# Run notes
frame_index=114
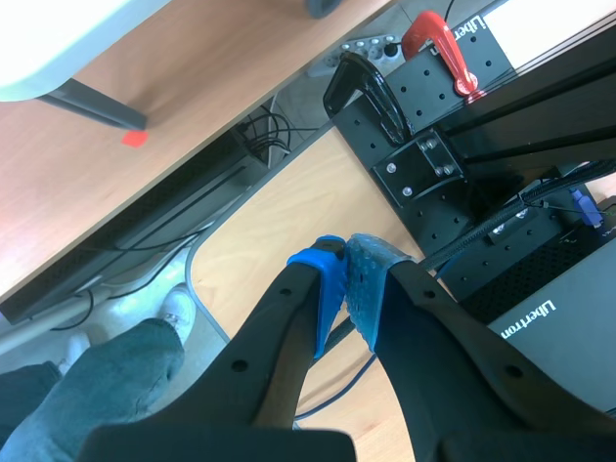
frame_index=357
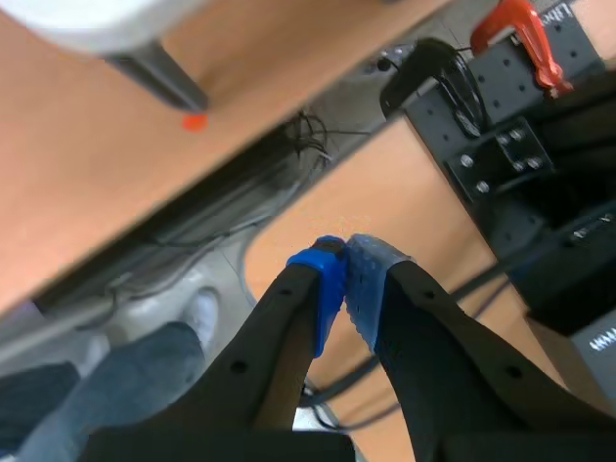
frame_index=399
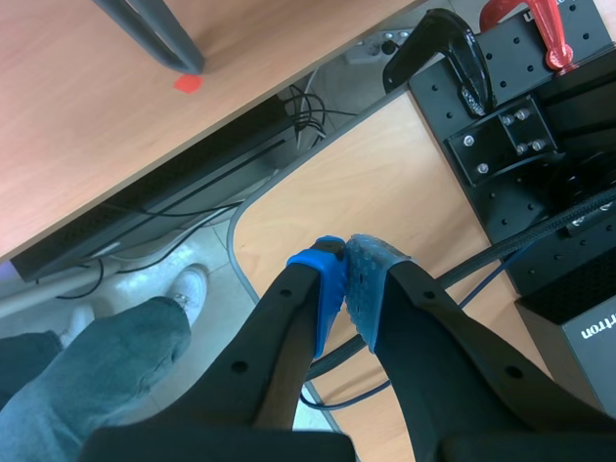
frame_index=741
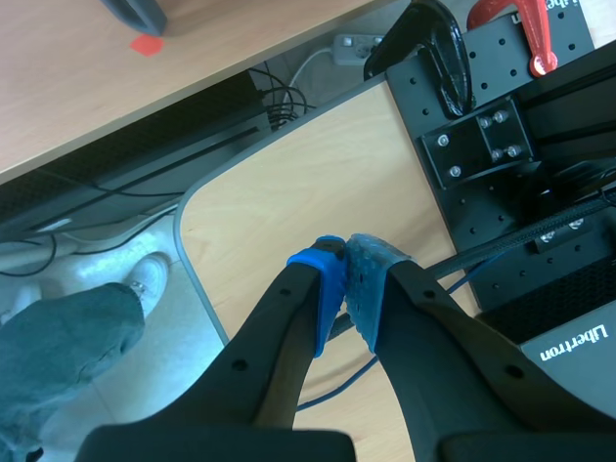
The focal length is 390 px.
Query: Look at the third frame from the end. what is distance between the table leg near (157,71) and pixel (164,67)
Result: 6 millimetres
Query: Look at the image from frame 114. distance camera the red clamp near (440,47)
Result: 397 millimetres
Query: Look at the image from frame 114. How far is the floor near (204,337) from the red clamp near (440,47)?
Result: 1059 millimetres
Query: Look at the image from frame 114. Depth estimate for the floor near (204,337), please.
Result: 1195 millimetres
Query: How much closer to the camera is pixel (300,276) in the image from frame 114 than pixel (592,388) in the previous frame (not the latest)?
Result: 232 millimetres
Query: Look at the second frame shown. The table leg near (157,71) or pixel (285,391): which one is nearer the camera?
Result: pixel (285,391)
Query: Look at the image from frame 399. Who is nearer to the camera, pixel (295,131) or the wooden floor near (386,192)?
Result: the wooden floor near (386,192)
